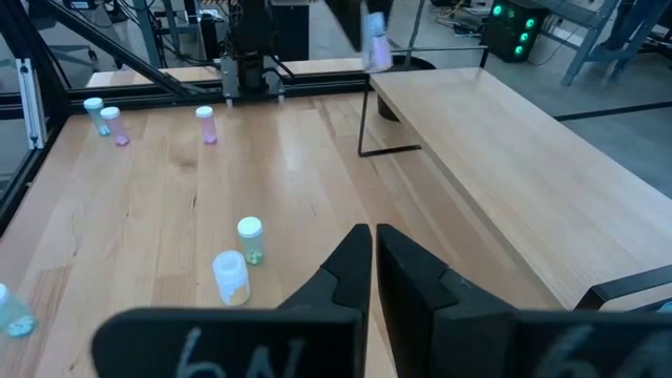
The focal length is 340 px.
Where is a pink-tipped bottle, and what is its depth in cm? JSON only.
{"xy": [204, 111], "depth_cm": 56.6}
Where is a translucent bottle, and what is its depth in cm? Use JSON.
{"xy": [250, 229], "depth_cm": 38.4}
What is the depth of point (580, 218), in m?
0.300
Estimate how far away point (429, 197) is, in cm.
53.2
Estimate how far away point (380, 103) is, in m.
0.708
